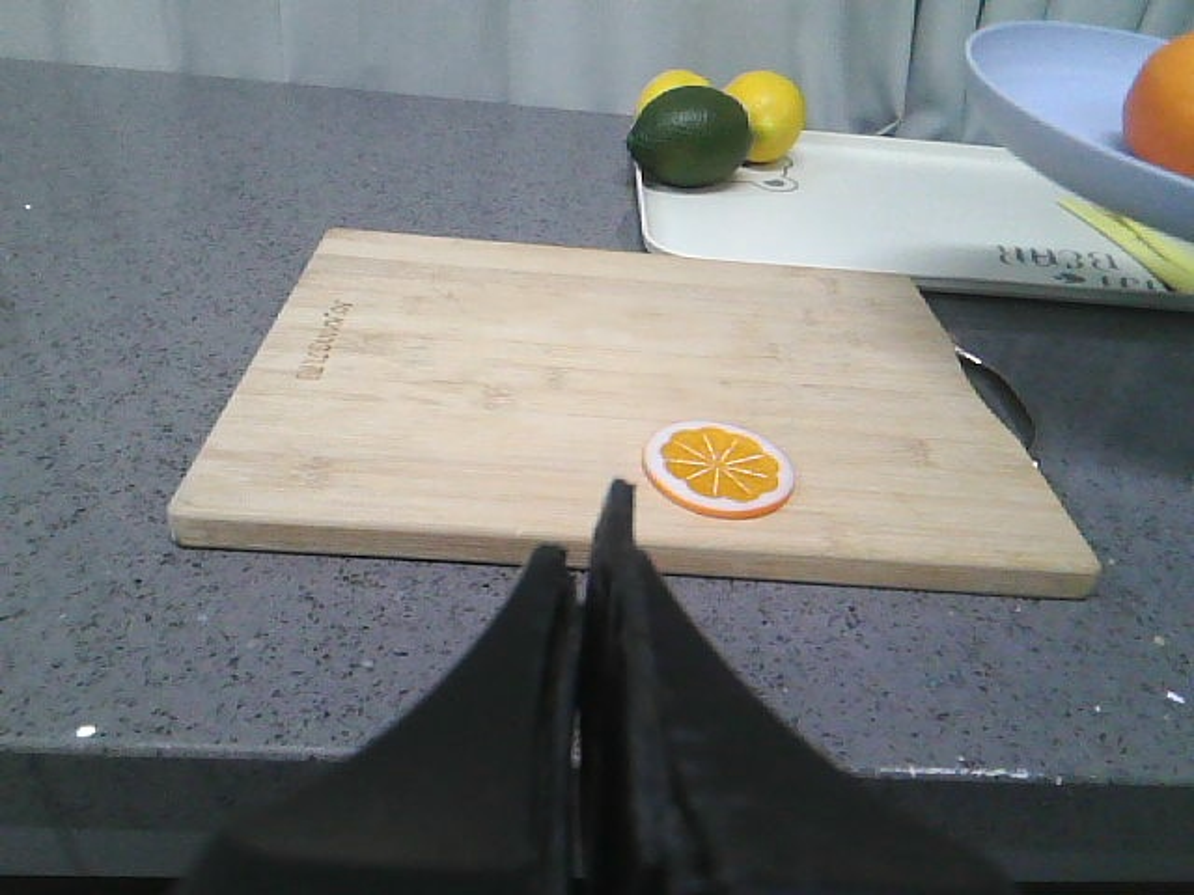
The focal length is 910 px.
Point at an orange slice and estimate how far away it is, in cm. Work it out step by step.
Pixel: (719, 470)
Endpoints: (645, 453), (794, 486)
Size in pixels = √((794 − 645)² + (486 − 453)²) = 153 px
Actual size ≈ 5.8 cm
Distance from the camera = focal length × actual size ÷ size in pixels = 910 × 5.8 ÷ 153 = 34.5 cm
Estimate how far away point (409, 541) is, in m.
0.319
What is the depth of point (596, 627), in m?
0.116
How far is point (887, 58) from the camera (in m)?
0.770
